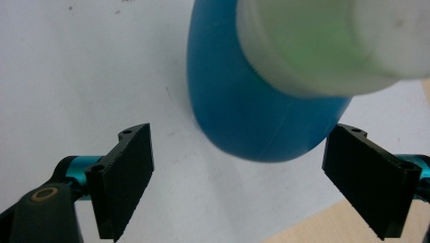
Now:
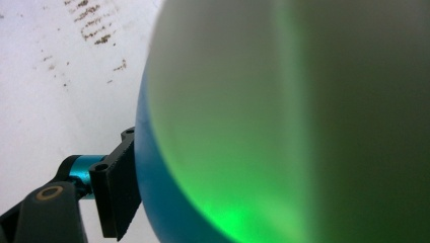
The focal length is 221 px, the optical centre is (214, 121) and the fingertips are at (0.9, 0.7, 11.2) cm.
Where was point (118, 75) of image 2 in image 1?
[126, 6]
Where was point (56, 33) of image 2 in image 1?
out of view
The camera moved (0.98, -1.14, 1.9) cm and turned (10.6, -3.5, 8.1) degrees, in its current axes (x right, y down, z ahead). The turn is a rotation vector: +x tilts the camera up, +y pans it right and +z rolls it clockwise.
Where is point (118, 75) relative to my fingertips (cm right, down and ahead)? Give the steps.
Same point in image 1: (126, 6)
Lens distortion: small
With the camera's turn undone = (126, 6) rotated by (-10.6, 3.5, -8.1) degrees = (135, 67)
Disparity in x = 135 − 118 = 17 px
Pixels from centre = 135 − 214 = -79 px
Depth = (focal length × move right − pixels from centre × move ahead) ÷ disparity = (221 × 0.98 − (-79) × 1.9) ÷ 17 = (216.58 − (-150.1)) ÷ 17 = 366.68 ÷ 17 = 21.6 cm
Right of the camera = (x − centre x) × depth ÷ focal length = (118 − 214) × 21.6 ÷ 221 = -9.4 cm
Down from the camera = (y − centre y) × depth ÷ focal length = (75 − 121) × 21.6 ÷ 221 = -4.5 cm
From the fingertips = (right, down, depth) − fingertips = (-9.4, -4.5, 21.6) − (0.9, 0.7, 11.2) = (-10.3, -5.2, 10.4) cm
Is that point where the fingertips would close? no
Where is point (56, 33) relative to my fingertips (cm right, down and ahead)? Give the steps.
Same point in image 1: out of view, so can't triangulate
Depth ≈ 21.4 cm
Right of the camera ≈ -15.5 cm
Down from the camera ≈ -8.6 cm
From the fingertips = (right, down, depth) − fingertips = (-15.5, -8.6, 21.4) − (0.9, 0.7, 11.2) = (-16.4, -9.3, 10.2) cm
Is that point where the fingertips would close? no
